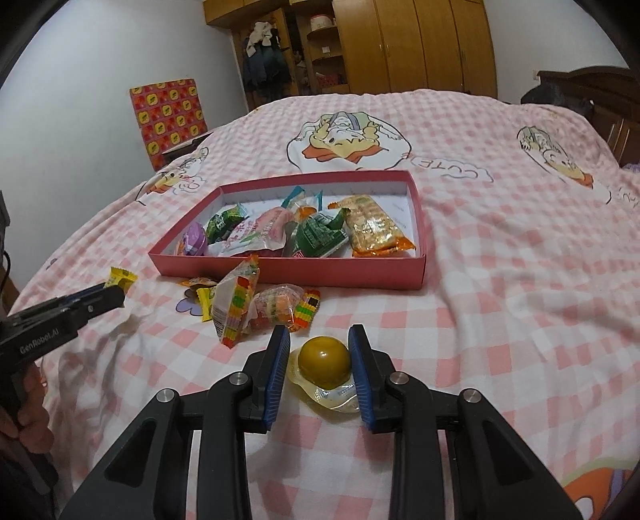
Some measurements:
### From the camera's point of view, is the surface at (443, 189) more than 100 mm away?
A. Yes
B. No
A. Yes

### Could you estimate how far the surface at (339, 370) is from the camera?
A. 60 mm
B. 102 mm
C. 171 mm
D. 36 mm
B. 102 mm

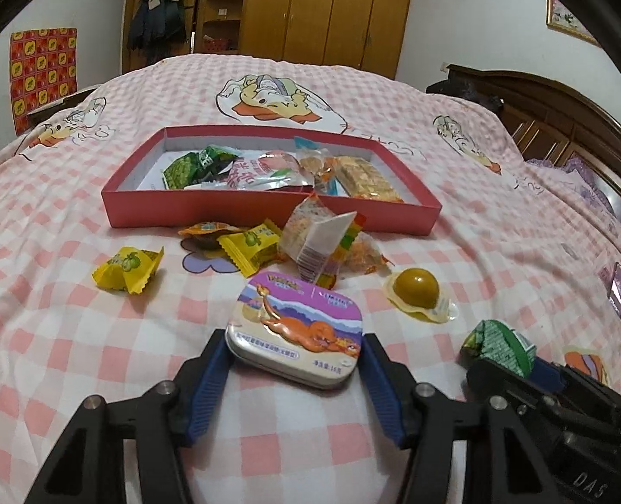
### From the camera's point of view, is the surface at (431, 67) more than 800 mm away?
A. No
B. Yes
B. Yes

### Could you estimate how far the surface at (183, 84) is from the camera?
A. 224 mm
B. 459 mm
B. 459 mm

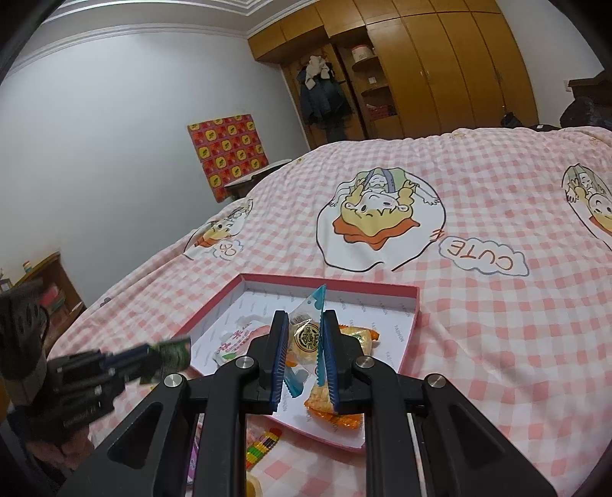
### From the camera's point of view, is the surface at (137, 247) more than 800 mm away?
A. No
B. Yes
B. Yes

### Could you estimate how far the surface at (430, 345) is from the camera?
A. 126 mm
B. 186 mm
B. 186 mm

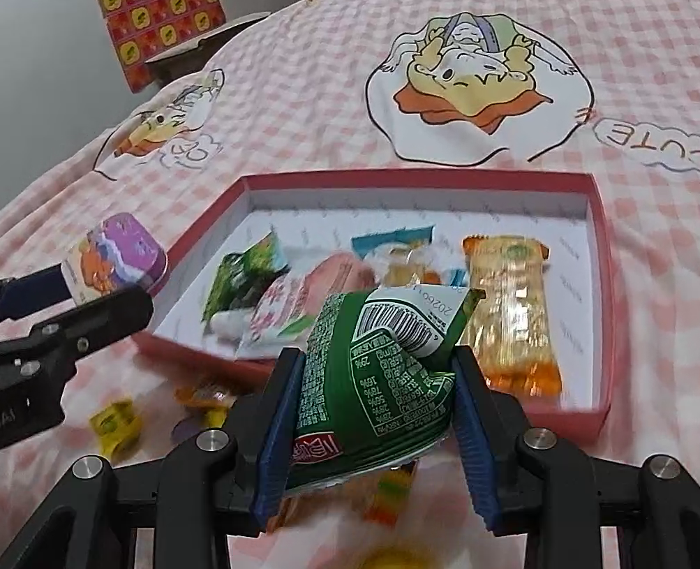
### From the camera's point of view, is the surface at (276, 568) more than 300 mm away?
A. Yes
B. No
B. No

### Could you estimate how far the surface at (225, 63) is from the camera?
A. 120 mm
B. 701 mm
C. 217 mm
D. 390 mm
B. 701 mm

